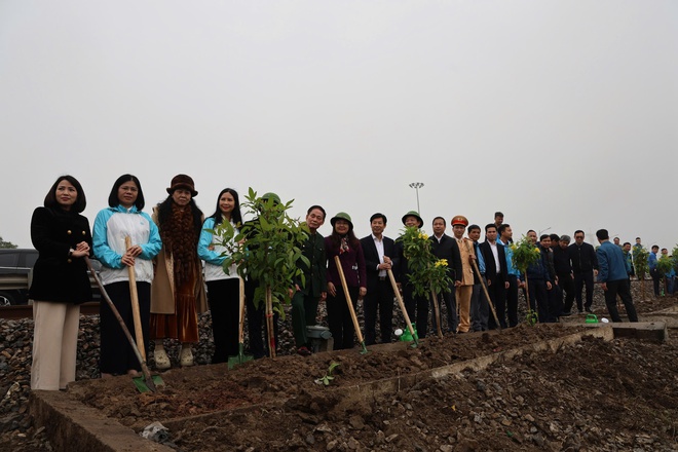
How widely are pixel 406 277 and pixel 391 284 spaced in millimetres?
955

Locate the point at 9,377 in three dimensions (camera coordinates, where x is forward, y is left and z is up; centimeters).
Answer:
(445, 294, -135)

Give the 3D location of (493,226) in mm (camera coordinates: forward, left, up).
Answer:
(8727, -2706, -9)

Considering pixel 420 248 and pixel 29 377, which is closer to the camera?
pixel 29 377

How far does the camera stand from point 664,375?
213 inches

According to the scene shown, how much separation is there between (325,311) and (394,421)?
5.73m

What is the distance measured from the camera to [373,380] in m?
3.95

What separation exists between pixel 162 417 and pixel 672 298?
753 inches

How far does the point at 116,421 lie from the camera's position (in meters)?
2.77

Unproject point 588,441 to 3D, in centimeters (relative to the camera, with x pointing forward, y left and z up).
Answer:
(347, -173, -150)

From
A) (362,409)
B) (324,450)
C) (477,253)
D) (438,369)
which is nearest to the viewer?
(324,450)

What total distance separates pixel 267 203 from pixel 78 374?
2.50m

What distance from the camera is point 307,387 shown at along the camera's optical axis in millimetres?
3785

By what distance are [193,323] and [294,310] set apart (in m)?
1.08

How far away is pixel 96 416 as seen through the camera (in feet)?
9.34

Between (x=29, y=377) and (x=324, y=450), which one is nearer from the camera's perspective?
(x=324, y=450)

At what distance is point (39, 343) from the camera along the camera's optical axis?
3824 mm

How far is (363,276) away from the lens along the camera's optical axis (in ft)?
20.7

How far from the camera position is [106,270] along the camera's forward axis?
14.3ft

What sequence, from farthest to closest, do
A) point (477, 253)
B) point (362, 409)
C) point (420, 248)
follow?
1. point (477, 253)
2. point (420, 248)
3. point (362, 409)

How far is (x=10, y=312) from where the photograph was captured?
7125mm

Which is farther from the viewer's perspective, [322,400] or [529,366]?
[529,366]

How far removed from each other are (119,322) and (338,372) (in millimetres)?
1790
